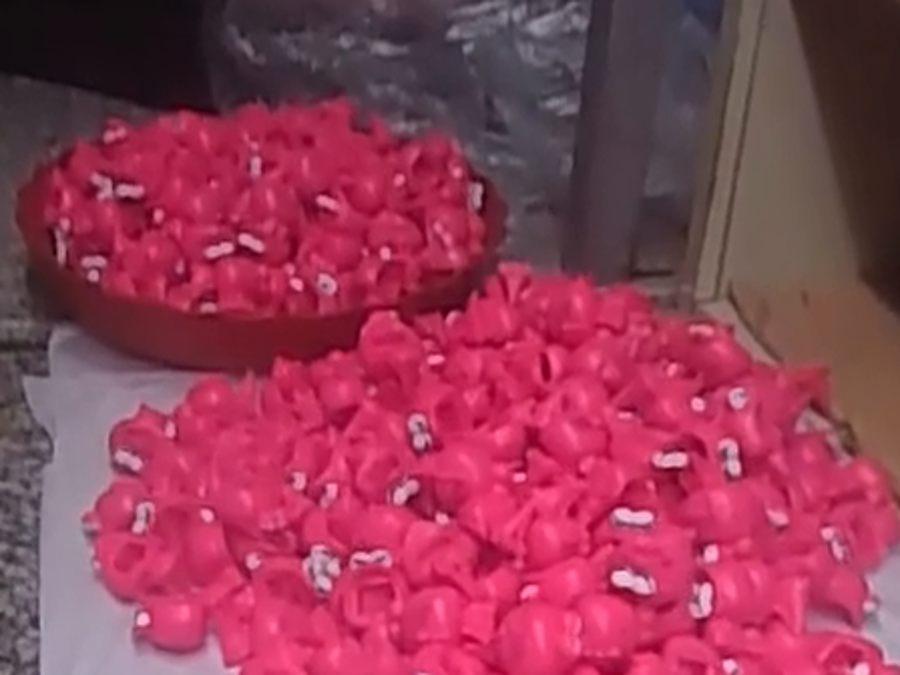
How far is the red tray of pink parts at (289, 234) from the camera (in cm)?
79.1
